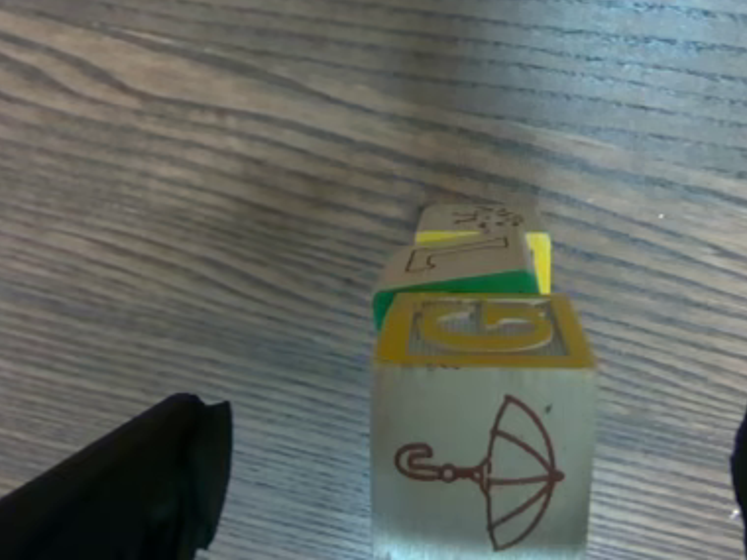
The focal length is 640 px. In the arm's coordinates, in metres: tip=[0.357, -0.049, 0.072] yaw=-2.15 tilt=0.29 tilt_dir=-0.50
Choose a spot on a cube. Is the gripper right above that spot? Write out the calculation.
Cube: at (484, 362)
Where the gripper would land: (452, 433)
Gap right in the picture: about 0.005 m
Gap up in the picture: about 0.015 m
Picture right, in the arm's axes = (cos(yaw), sin(yaw)) = (cos(-2.15), sin(-2.15)) = (-0.547, -0.837)
Picture up, in the arm's axes = (-sin(yaw), cos(yaw)) = (0.837, -0.547)
Move = gap right * picture right + gap up * picture up = 0.005 * (-0.547, -0.837) + 0.015 * (0.837, -0.547) = (0.010, -0.012) m
Target = tip + move = (0.357, -0.049) + (0.010, -0.012) = (0.367, -0.061) m
Distance to move = sqrt(0.010^2 + (-0.012)^2) = 0.016 m
Lined up (within 0.02 m)? 0.016 < 0.02, so yes
